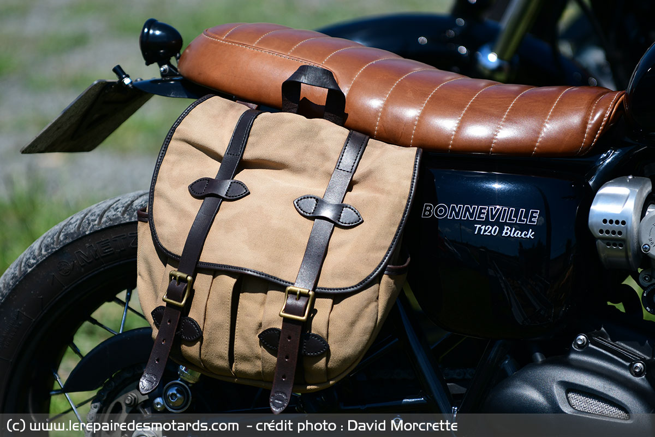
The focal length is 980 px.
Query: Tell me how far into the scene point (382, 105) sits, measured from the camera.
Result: Approx. 4.2 ft.
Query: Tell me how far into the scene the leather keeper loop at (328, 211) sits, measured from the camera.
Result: Approx. 4.0 ft.
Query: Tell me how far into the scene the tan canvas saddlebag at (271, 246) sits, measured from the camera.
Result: Approx. 4.0 ft.
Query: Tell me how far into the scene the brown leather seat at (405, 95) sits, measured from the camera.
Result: Approx. 4.2 ft.
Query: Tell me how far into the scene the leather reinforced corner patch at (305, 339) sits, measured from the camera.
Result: Approx. 3.9 ft.
